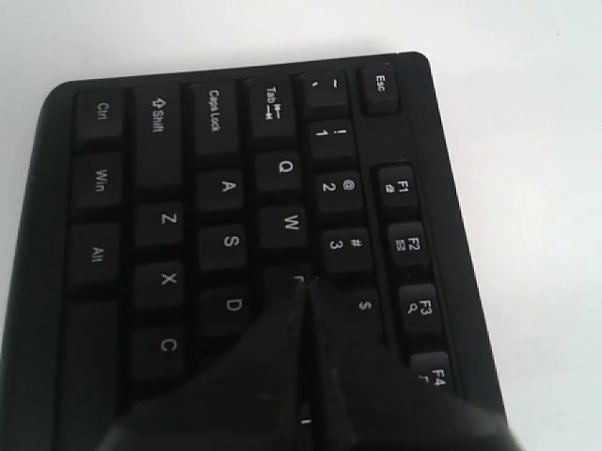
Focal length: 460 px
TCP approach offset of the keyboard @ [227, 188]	3.9 centimetres.
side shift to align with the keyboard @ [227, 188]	Left by 2.4 centimetres.
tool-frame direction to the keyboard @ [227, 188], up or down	Up.
